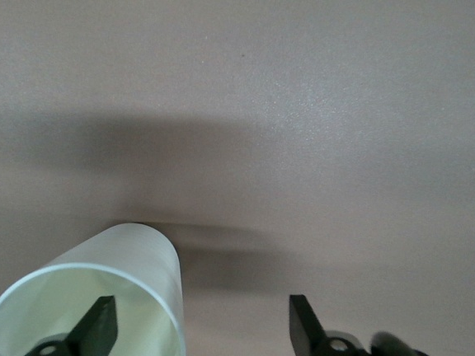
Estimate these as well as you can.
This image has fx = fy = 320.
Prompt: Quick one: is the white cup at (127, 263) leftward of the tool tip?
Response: yes

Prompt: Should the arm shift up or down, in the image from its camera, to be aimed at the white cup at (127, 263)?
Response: up

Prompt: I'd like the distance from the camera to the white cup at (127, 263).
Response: 124 mm

